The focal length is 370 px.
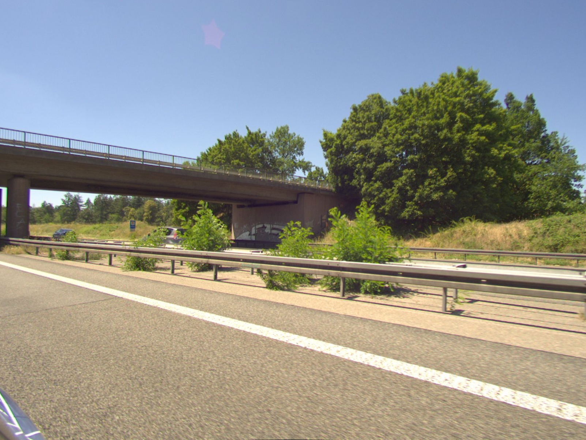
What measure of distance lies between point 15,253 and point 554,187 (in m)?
45.1

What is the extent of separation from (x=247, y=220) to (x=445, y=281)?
137ft

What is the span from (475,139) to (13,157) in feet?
113

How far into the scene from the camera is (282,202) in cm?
4454

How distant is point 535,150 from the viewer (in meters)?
40.1

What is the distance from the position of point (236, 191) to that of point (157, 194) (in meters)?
8.52

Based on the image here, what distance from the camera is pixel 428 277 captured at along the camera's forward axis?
6043 millimetres

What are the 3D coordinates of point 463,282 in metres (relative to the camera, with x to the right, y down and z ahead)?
(2.65, 0.95, 5.66)

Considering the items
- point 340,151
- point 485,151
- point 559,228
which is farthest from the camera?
point 340,151

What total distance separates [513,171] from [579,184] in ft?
45.7

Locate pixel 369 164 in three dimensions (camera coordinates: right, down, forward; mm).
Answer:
(7185, -5079, 34398)

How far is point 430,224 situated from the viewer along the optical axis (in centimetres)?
3819

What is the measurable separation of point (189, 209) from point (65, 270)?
45644 mm

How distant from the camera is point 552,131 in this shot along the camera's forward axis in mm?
42491

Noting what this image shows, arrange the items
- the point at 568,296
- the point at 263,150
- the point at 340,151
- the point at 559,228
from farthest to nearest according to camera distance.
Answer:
the point at 263,150 → the point at 340,151 → the point at 559,228 → the point at 568,296

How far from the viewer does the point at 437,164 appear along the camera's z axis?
103ft

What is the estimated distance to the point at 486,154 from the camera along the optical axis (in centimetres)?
3185

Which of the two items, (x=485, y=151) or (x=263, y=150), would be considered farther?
(x=263, y=150)

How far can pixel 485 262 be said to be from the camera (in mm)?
7086

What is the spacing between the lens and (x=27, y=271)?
12111 mm

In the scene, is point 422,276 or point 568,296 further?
point 422,276

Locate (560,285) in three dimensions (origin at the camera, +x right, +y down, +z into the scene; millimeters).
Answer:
(3645, 870, 4986)

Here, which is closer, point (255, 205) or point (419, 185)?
point (419, 185)
